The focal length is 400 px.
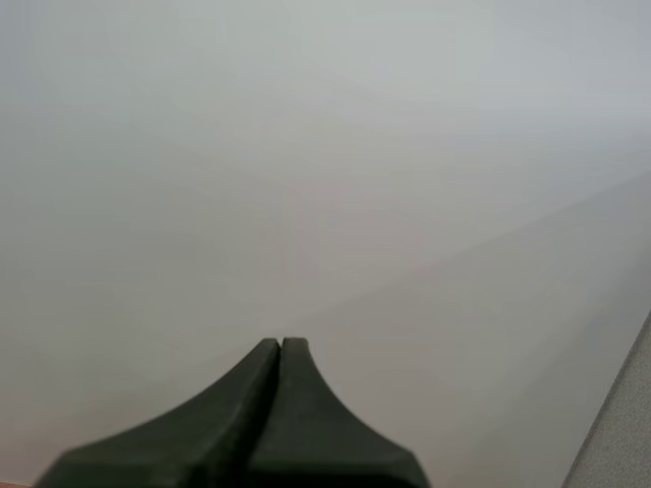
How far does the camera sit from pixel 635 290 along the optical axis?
0.440m

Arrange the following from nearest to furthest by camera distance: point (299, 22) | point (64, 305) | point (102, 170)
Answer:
point (299, 22) → point (102, 170) → point (64, 305)

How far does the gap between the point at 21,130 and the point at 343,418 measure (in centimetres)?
45.6

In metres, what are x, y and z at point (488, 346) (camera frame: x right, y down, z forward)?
(0.190, 0.116, 0.465)

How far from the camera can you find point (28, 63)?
357 mm

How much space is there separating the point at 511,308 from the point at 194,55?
1.381 feet

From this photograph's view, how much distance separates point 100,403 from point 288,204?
0.357m

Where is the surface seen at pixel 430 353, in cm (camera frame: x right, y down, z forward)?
(12.2, 12.5, 46.8)

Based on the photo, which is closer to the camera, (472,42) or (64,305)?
(472,42)

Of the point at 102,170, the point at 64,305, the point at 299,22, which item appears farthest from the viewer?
the point at 64,305

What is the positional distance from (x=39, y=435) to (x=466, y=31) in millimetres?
688

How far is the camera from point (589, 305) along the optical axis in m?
0.447

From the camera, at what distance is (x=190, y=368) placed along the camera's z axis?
0.477m

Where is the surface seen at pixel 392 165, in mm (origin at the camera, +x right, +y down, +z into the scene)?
(64, -82, 392)

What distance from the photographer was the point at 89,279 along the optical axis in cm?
43.6

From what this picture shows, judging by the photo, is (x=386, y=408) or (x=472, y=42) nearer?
(x=472, y=42)

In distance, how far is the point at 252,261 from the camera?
16.89 inches

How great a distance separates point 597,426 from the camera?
49.8 centimetres

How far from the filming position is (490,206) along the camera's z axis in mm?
407

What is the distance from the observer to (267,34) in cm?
34.8

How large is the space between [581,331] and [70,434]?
653mm

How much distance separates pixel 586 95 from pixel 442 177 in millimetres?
151

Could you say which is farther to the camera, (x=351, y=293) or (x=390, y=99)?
(x=351, y=293)
